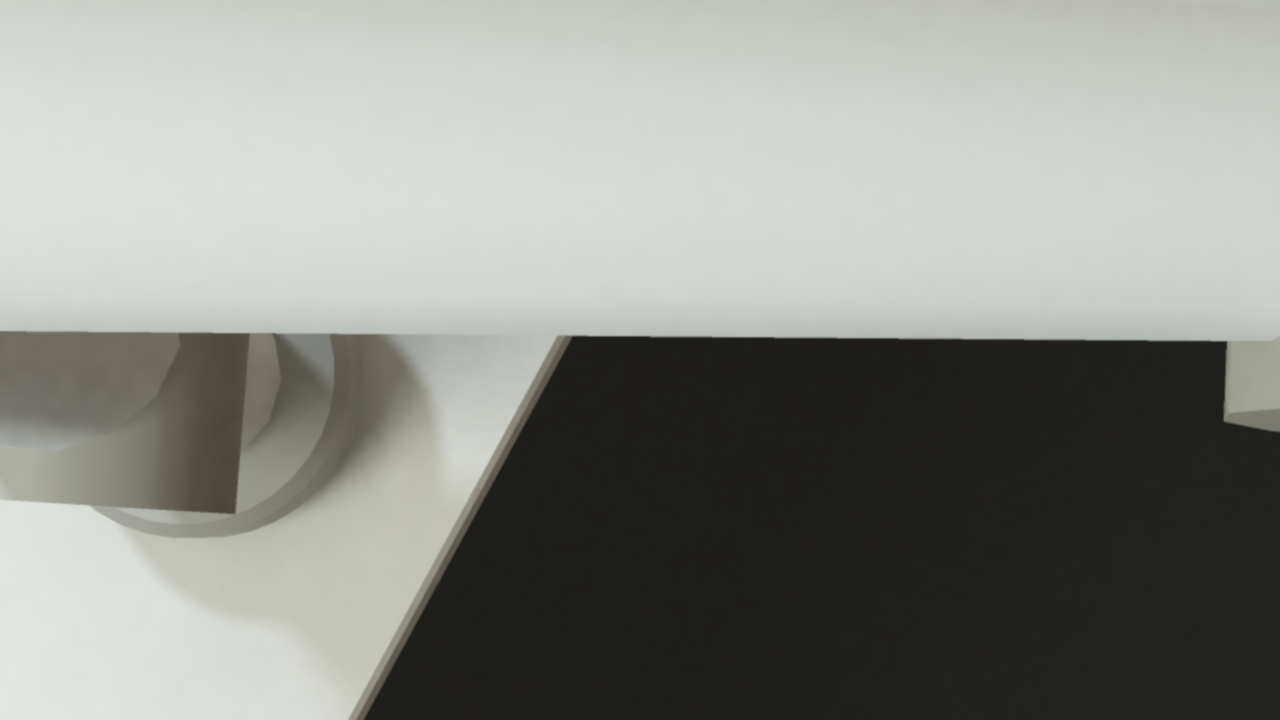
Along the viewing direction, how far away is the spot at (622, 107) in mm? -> 206 millimetres
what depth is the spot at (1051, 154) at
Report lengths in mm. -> 218 millimetres
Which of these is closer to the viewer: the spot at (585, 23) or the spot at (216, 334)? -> the spot at (585, 23)
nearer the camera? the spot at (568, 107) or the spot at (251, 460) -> the spot at (568, 107)
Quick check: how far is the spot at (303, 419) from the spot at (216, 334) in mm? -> 110 millimetres
